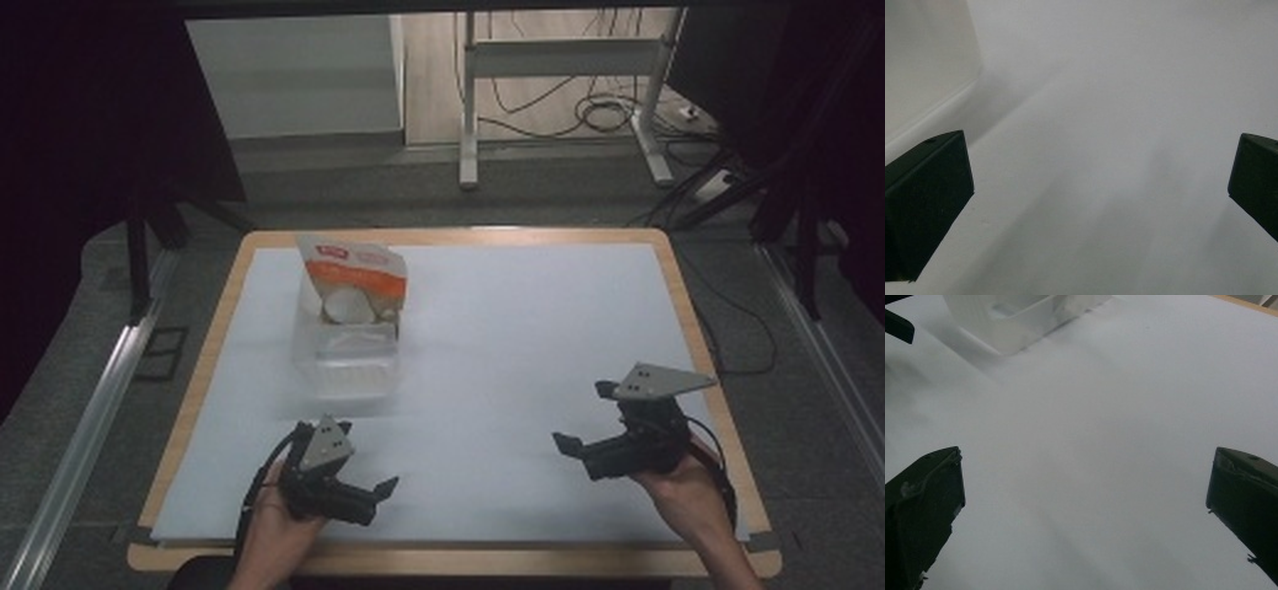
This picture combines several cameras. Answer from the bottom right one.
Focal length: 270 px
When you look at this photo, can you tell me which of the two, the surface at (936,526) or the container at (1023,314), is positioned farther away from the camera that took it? The container at (1023,314)
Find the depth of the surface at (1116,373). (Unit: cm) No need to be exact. Approximately 31 centimeters
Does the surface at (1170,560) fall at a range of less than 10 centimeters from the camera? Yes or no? No
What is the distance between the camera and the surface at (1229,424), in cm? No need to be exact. Approximately 26 centimeters
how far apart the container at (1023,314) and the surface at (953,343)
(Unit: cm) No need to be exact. Approximately 12 centimeters
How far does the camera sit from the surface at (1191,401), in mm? Approximately 280 millimeters
